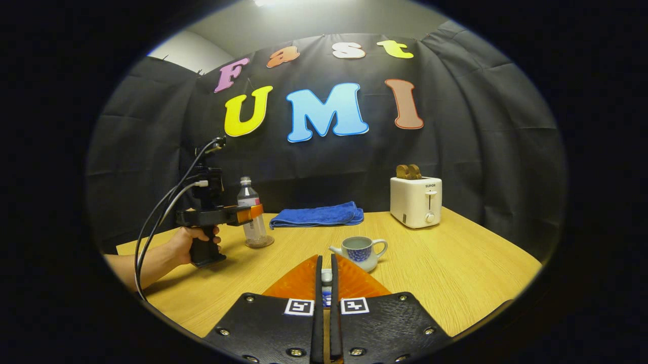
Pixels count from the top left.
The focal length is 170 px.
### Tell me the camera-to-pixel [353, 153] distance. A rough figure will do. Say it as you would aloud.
Twenty-four inches.

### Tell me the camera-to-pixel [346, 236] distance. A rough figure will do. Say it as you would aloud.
Sixteen inches.

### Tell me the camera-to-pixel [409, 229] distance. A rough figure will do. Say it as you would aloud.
Sixteen inches.

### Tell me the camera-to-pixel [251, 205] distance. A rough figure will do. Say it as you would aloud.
Fourteen inches.

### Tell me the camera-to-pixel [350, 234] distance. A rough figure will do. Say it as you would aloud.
Seventeen inches.

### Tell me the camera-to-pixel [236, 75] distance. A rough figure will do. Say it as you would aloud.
Twenty-seven inches.

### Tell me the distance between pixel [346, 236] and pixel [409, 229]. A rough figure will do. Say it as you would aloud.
Seven inches.

